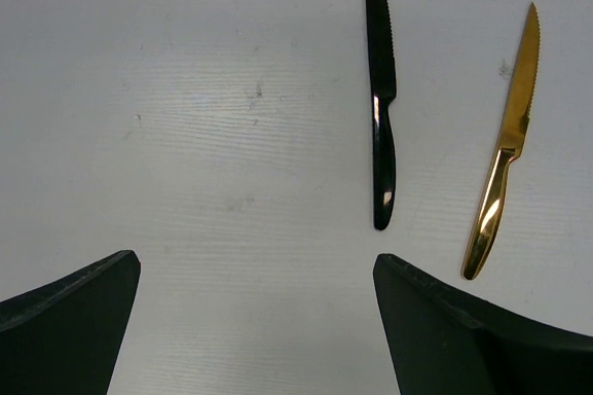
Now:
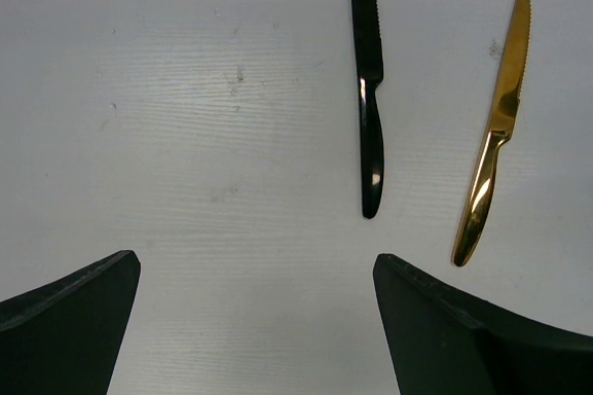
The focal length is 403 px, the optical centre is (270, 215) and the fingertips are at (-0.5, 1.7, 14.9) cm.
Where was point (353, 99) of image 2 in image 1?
[367, 115]
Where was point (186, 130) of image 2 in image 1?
[206, 141]
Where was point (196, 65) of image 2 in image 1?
[217, 80]
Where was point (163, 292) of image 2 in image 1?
[179, 297]
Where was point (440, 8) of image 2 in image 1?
[452, 30]
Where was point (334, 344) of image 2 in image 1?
[344, 353]
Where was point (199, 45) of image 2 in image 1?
[221, 62]
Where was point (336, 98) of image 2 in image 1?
[351, 113]
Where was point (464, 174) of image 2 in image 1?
[474, 189]
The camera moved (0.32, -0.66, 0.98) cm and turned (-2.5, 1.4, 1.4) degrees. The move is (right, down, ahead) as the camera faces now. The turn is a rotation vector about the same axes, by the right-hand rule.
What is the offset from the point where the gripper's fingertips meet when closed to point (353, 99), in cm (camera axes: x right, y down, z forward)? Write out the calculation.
Match in image 1: (367, 115)
Lens distortion: small
Without the rotation = (367, 115) rotated by (2.5, -1.4, -1.4) degrees = (355, 94)
Disparity in y = 94 − 99 = -5 px, too small to triangulate
Depth by eye ≈ 29.7 cm
Right of the camera = (x − centre x) × depth / focal length = (353 − 270) × 29.7 / 403 = 6.1 cm
Down from the camera = (y − centre y) × depth / focal length = (99 − 215) × 29.7 / 403 = -8.5 cm
From the fingertips = (right, down, depth) − fingertips = (6.1, -8.5, 29.7) − (-0.5, 1.7, 14.9) = (6.6, -10.2, 14.8) cm
Would the fingertips close on that exact spot? no
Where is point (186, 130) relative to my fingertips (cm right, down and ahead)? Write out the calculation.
Match in image 1: (206, 141)
Lens distortion: small
Without the rotation = (206, 141) rotated by (2.5, -1.4, -1.4) degrees = (193, 124)
Disparity in x = 193 − 186 = 7 px, too small to triangulate
Depth by eye ≈ 29.9 cm
Right of the camera = (x − centre x) × depth / focal length = (186 − 270) × 29.9 / 403 = -6.2 cm
Down from the camera = (y − centre y) × depth / focal length = (130 − 215) × 29.9 / 403 = -6.3 cm
From the fingertips = (right, down, depth) − fingertips = (-6.2, -6.3, 29.9) − (-0.5, 1.7, 14.9) = (-5.7, -8.0, 15.0) cm
Would the fingertips close on that exact spot? no
